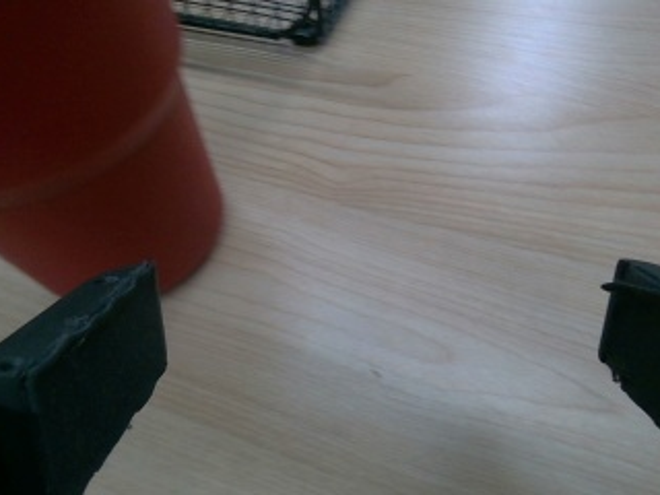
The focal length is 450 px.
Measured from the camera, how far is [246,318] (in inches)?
6.03

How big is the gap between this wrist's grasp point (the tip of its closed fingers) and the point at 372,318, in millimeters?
42

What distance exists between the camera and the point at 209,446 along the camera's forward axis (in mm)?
132

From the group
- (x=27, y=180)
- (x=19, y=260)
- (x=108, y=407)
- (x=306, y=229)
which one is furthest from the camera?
(x=306, y=229)

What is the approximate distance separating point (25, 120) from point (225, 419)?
0.309ft

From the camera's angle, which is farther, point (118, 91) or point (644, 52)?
point (644, 52)

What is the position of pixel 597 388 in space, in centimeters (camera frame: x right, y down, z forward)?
(8.1, 4.3, 13.3)

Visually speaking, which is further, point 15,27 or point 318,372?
point 318,372

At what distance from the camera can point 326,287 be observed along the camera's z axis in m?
0.158

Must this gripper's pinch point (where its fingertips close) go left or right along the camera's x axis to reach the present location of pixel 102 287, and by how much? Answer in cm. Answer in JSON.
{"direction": "left", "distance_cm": 4.9}

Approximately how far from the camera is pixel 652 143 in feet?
0.605

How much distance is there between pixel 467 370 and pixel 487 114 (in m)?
0.119

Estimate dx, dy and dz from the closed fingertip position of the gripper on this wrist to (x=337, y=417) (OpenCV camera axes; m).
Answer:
(-0.010, 0.044, 0.022)

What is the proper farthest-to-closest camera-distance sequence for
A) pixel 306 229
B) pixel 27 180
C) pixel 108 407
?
pixel 306 229 → pixel 27 180 → pixel 108 407

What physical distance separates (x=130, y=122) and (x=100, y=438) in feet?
0.223

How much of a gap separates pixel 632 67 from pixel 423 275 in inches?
6.26

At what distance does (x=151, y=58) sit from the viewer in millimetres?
101

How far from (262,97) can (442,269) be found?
121 millimetres

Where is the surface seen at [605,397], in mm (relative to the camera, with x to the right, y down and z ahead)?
(83, 45, 132)

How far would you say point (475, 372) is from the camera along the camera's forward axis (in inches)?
5.44

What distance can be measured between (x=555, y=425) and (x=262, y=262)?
0.354 ft

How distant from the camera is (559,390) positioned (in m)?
0.133

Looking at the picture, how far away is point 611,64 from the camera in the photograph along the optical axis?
21.4cm

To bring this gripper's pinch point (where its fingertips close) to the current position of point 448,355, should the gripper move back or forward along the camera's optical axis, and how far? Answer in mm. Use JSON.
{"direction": "forward", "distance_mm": 29}

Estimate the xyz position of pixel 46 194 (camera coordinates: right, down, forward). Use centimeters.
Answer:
(-6.3, -1.2, 10.2)

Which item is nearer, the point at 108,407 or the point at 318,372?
the point at 108,407

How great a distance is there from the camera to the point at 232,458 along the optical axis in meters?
0.129
